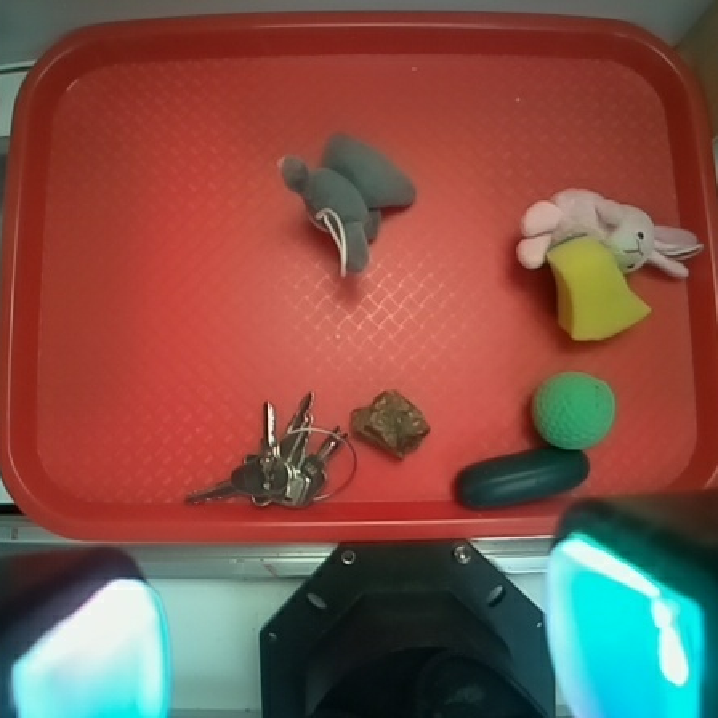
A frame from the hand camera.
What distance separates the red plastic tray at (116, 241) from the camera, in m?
0.312m

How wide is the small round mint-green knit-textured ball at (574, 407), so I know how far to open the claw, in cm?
4.2cm

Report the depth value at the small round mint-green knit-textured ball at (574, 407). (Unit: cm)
27.2cm

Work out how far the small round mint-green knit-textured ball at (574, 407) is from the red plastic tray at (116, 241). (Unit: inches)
11.0in

